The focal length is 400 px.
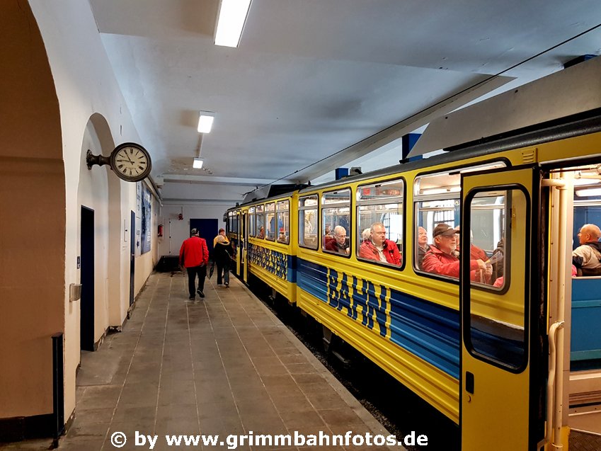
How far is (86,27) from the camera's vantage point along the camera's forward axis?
3409 millimetres

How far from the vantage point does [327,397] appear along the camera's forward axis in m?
3.87

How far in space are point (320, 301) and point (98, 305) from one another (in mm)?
2947

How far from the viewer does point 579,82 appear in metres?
2.19

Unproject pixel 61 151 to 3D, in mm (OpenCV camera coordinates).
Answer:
(-1672, -521, 2825)

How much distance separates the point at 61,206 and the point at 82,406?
189 cm

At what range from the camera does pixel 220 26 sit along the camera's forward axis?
351cm

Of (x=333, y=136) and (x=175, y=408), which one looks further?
(x=333, y=136)

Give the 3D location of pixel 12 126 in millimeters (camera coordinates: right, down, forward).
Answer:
(-1984, -683, 2776)

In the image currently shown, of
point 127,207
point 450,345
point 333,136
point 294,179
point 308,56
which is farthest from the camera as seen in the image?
point 294,179

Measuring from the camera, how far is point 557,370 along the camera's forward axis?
227 cm

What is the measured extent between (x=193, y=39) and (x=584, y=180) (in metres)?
3.49

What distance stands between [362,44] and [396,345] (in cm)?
284

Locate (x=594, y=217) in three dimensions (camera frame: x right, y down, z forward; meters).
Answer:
(2.61, -0.07, 3.58)

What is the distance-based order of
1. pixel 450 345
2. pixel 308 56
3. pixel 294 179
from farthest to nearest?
pixel 294 179, pixel 308 56, pixel 450 345

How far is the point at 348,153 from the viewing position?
1069cm

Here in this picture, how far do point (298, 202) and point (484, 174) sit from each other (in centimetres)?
444

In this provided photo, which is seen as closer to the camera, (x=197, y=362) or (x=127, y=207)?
(x=197, y=362)

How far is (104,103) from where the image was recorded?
4.32 metres

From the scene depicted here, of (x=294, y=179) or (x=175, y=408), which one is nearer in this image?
(x=175, y=408)

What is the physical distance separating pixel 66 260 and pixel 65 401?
3.59 feet

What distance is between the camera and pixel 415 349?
3.30 m

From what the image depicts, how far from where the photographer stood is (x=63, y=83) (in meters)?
2.80
